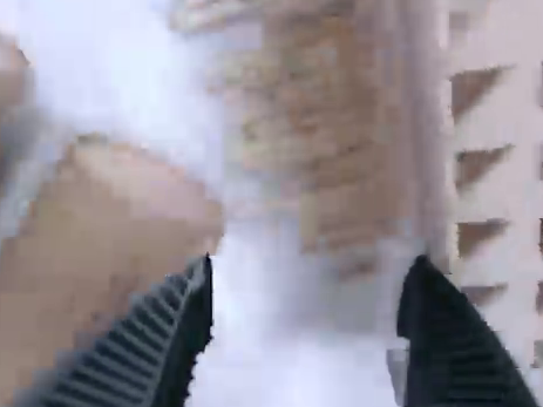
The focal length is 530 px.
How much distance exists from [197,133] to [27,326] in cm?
7.9

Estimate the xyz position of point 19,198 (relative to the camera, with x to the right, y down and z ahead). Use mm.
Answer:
(-89, -2, 184)

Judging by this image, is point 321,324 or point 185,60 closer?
point 185,60

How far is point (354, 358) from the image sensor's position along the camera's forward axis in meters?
0.213

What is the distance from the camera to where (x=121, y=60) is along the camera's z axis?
168 millimetres

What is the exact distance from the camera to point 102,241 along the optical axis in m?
0.140

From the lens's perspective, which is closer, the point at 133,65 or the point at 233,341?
the point at 133,65

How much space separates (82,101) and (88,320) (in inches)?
2.85

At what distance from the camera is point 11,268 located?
0.146m

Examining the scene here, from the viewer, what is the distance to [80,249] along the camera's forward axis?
5.51 inches

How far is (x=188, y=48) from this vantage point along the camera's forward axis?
0.167 m

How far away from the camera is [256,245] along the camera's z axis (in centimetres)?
19.3

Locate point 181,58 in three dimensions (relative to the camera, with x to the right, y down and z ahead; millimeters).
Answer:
(-29, -47, 168)

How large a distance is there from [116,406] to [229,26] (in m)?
0.120

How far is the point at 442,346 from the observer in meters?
0.096

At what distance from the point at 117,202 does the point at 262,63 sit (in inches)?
2.59

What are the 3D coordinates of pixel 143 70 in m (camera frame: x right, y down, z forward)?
(-0.042, -0.043, 0.169)

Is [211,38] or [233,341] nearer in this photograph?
[211,38]

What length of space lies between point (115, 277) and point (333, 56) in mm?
94

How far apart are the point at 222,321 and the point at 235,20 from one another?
0.111 meters

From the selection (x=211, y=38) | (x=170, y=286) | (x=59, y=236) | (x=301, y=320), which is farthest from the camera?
(x=301, y=320)

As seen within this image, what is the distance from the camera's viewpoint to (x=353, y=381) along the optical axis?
8.54 inches

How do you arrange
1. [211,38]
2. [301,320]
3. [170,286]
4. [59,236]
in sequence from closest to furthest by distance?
1. [170,286]
2. [59,236]
3. [211,38]
4. [301,320]
